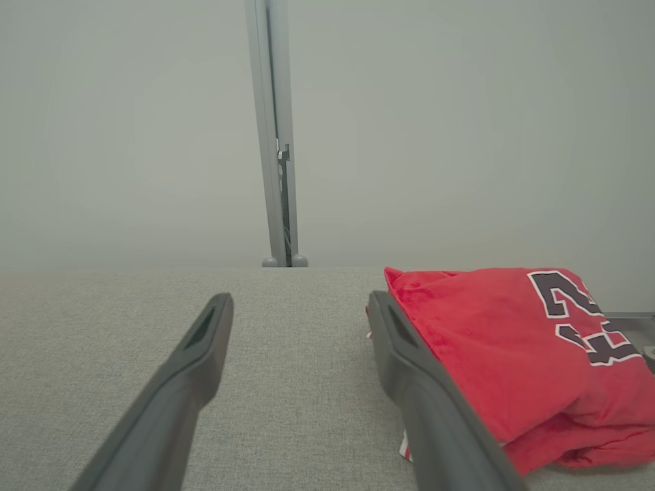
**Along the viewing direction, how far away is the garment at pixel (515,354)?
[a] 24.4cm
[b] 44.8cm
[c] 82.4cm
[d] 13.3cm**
a

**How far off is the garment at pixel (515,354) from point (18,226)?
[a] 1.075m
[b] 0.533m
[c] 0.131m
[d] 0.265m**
a

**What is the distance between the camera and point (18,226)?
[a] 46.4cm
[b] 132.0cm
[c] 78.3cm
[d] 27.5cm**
c

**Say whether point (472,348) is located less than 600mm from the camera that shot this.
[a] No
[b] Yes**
b

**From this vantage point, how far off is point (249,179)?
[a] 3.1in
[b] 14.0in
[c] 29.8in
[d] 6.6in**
c

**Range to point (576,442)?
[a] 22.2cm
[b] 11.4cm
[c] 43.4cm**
a

